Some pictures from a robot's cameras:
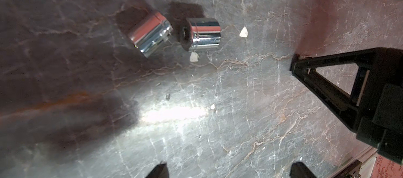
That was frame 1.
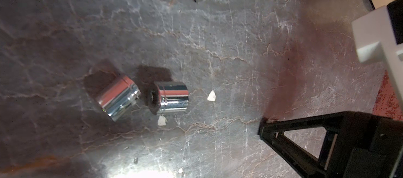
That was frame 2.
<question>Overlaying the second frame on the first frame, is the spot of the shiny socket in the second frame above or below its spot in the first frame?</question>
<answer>Below.</answer>
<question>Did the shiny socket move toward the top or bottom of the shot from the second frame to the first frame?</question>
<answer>Top.</answer>
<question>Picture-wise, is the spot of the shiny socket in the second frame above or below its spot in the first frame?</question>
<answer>Below.</answer>
